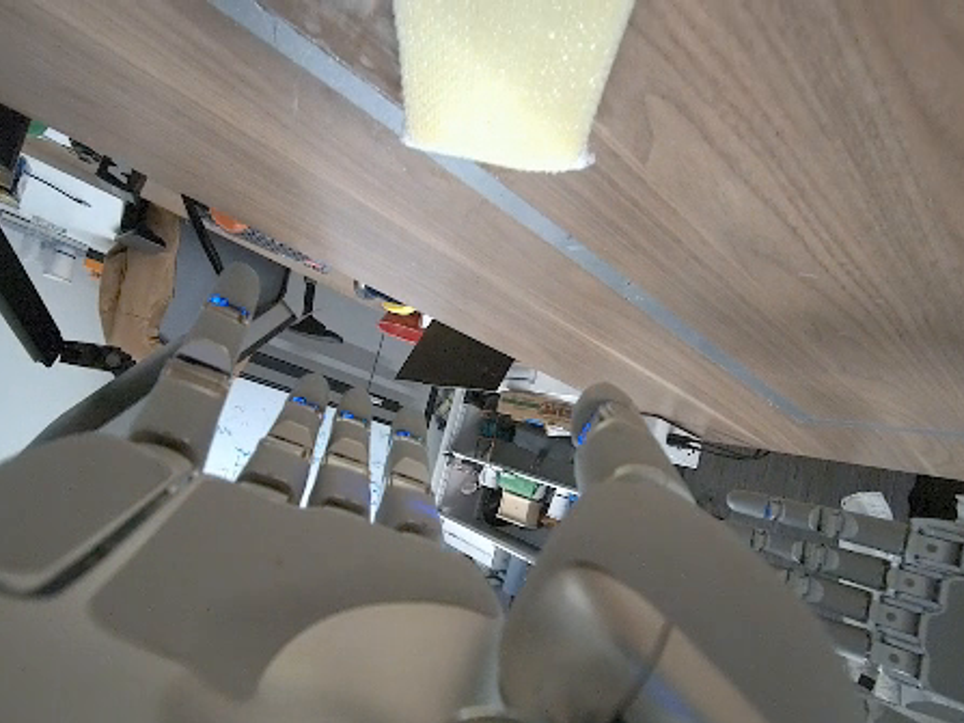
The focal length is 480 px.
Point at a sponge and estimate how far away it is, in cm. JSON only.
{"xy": [505, 57], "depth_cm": 15.7}
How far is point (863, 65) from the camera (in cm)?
14.3
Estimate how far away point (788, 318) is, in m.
0.30
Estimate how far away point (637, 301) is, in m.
0.35
